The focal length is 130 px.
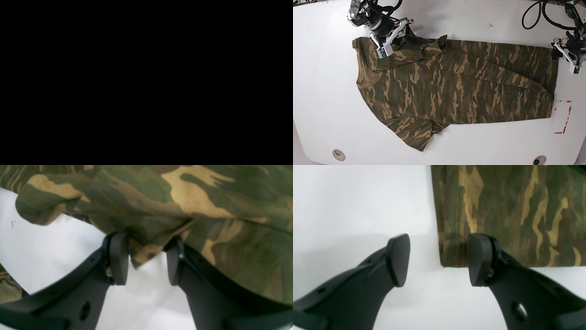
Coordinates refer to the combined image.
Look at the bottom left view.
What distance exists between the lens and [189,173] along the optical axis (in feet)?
0.304

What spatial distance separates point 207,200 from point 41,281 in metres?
0.269

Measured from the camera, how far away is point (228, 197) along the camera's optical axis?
0.291ft

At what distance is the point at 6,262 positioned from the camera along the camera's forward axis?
24.5 cm

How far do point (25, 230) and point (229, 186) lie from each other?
11.94 inches

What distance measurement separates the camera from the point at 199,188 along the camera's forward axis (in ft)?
0.296

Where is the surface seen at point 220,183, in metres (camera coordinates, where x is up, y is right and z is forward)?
(0.046, 0.053, 0.090)

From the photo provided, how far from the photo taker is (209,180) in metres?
0.090

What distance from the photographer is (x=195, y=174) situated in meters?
0.092

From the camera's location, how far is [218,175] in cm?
9.0

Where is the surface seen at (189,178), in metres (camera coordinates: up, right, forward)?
(0.051, 0.032, 0.092)

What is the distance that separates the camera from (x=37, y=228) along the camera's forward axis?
209 mm
